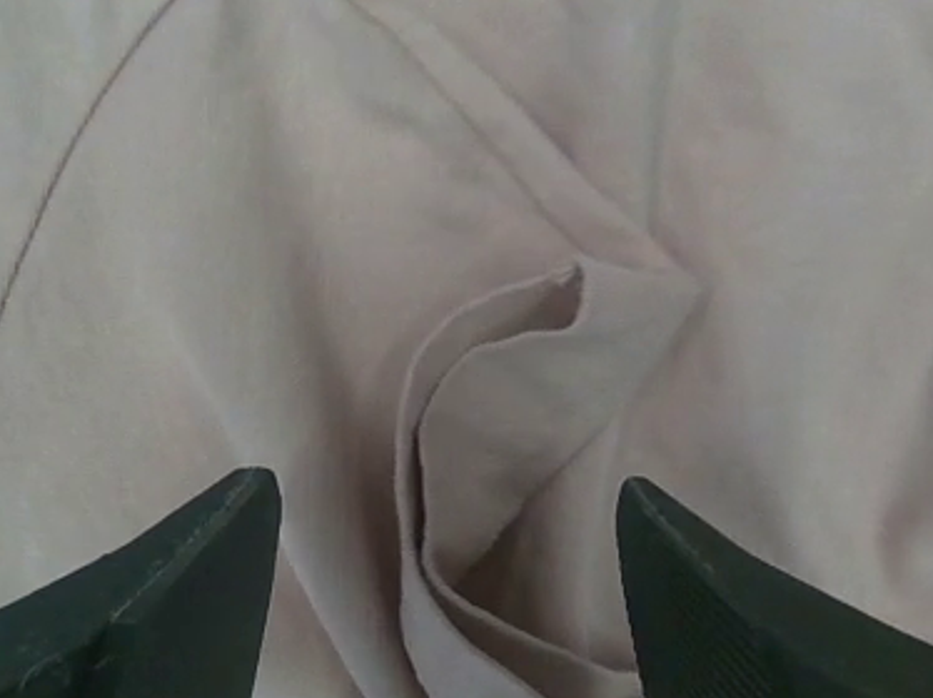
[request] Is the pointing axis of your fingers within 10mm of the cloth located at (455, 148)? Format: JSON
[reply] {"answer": false}
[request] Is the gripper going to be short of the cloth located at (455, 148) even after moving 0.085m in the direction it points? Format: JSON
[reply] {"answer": false}
